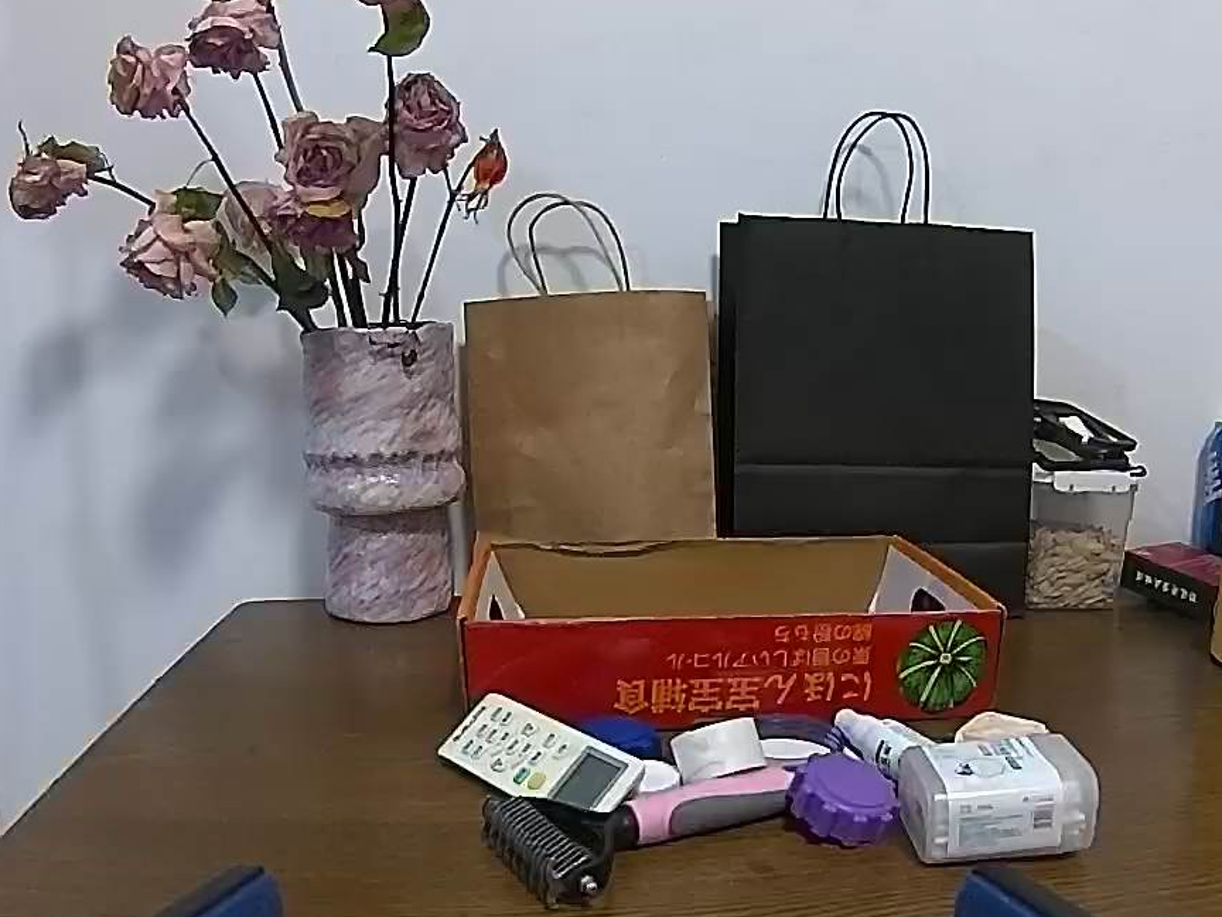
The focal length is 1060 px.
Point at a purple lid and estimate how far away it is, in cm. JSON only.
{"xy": [839, 797], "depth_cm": 48.4}
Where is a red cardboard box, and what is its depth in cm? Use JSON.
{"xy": [733, 668], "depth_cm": 61.9}
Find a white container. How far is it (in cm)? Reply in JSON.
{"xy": [997, 797], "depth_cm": 45.0}
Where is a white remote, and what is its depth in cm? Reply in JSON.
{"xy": [540, 753], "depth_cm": 54.2}
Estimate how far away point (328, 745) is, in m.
0.61
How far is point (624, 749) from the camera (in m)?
0.57
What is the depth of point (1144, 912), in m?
0.41
